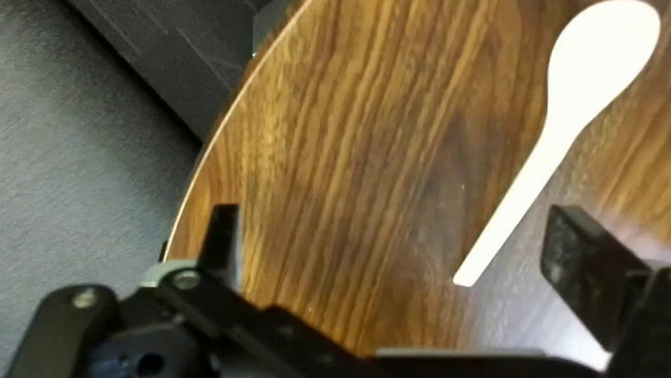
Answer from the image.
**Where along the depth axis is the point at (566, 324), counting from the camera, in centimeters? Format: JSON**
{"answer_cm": 31.5}

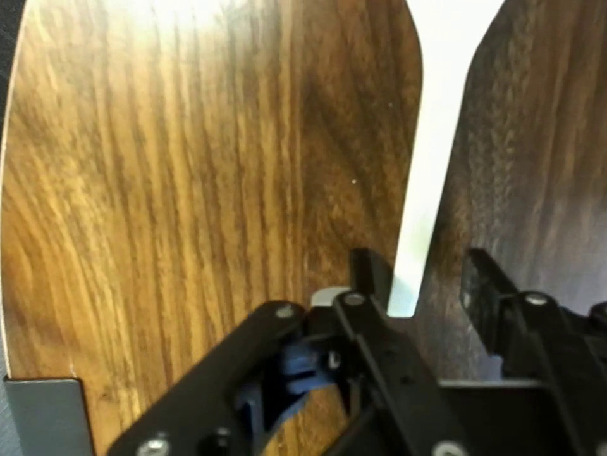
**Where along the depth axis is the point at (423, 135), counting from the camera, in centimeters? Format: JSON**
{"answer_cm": 15.1}

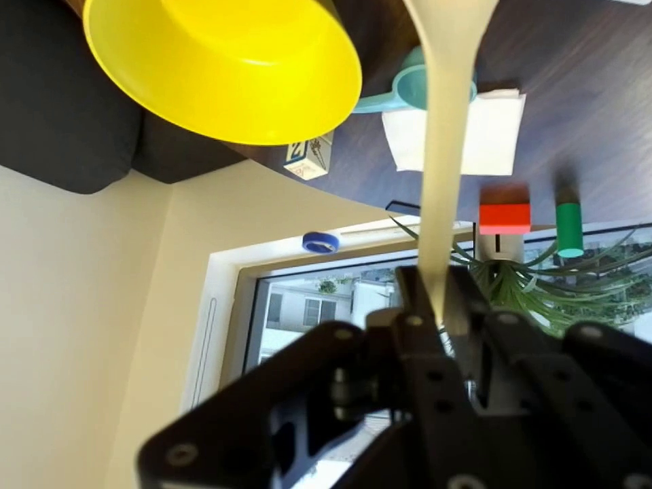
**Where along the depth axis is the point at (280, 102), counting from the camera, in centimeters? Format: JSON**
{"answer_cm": 41.2}

